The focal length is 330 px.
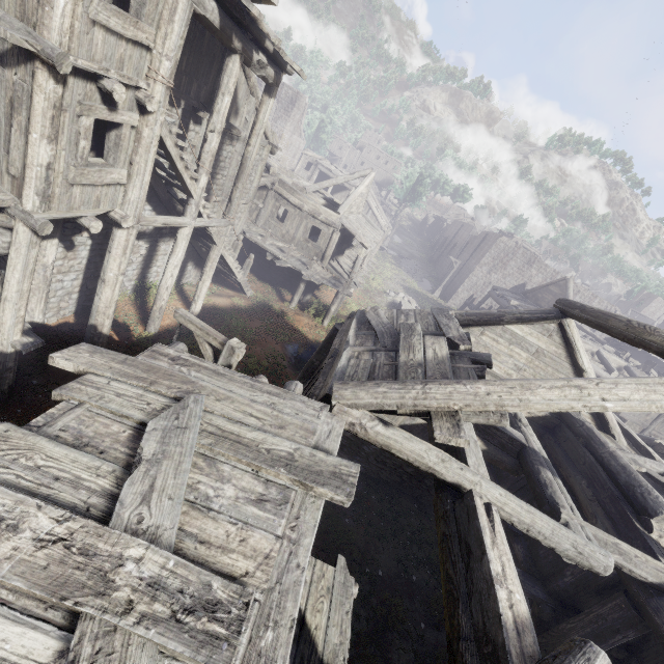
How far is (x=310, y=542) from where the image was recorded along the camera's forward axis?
9.95 ft

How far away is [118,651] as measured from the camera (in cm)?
193

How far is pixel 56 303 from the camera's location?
1058 cm

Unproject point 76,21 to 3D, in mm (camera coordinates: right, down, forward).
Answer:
(-4255, -5170, 5523)

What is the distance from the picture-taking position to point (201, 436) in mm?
3482

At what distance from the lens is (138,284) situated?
43.9 ft

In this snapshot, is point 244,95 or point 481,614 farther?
point 244,95

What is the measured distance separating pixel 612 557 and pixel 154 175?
47.9 ft

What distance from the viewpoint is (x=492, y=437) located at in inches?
277

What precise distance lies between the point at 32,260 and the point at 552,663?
1011cm

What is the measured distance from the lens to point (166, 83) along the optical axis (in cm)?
724

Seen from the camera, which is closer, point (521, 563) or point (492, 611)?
point (492, 611)

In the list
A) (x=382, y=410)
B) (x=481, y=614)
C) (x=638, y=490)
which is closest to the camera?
(x=481, y=614)

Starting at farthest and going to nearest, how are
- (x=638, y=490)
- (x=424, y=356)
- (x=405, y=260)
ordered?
1. (x=405, y=260)
2. (x=638, y=490)
3. (x=424, y=356)

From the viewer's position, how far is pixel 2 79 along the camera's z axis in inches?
225

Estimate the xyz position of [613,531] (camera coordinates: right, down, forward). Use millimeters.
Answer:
(5581, 3957, 6578)

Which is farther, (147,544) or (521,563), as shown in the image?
(521,563)

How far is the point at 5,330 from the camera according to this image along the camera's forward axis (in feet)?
24.0

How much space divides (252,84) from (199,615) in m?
15.9

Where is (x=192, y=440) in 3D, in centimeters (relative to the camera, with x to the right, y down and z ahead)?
(-142, 110, 338)

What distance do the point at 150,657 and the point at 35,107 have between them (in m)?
7.97

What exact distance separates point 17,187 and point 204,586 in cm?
794

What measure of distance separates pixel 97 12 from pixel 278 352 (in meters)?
11.5
